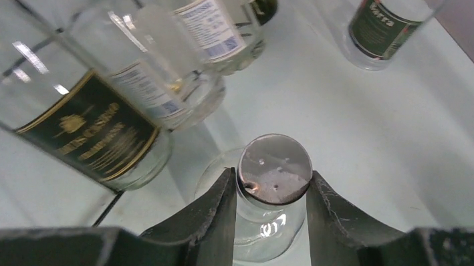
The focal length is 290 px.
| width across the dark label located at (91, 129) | 7.9 centimetres |
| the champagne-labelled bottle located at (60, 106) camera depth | 21.9 centimetres |
